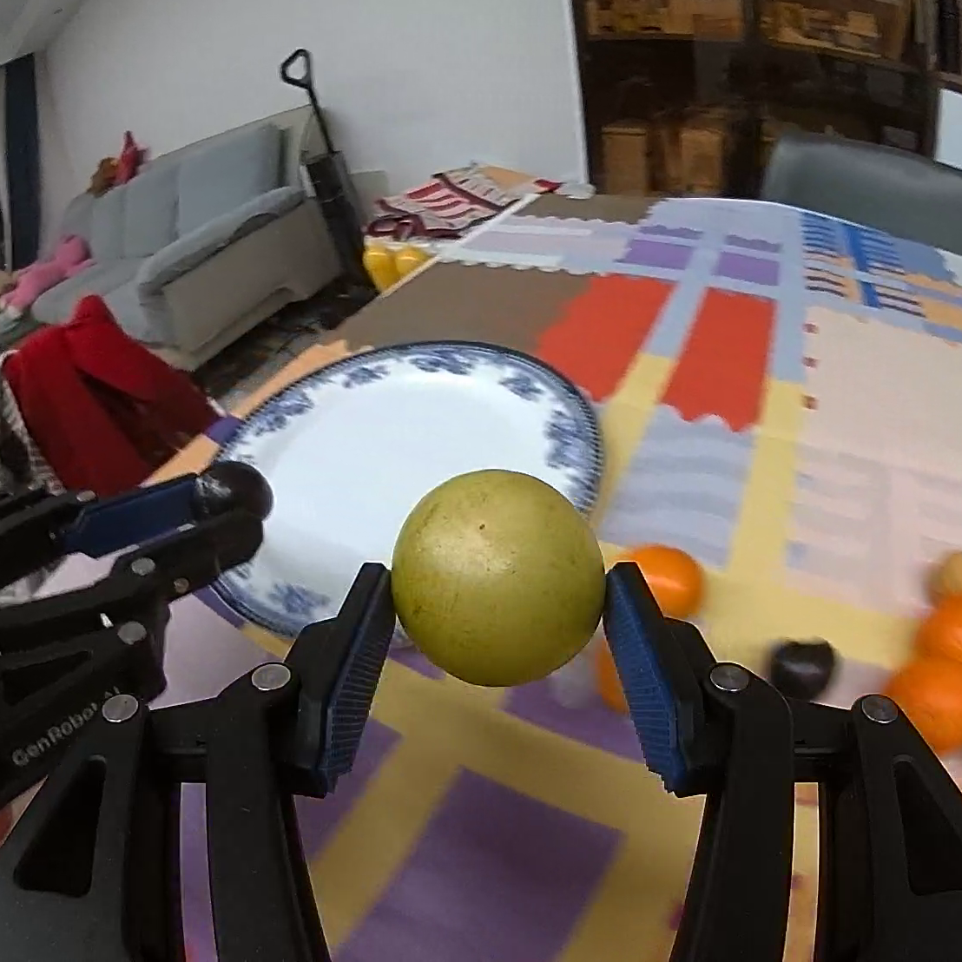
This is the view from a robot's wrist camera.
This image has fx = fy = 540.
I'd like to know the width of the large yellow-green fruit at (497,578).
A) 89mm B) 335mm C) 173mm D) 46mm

D

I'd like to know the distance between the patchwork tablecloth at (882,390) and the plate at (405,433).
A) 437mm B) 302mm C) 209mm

B

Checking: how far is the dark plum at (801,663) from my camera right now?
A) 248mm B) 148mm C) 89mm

B

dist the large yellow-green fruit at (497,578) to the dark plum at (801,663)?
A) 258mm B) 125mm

B

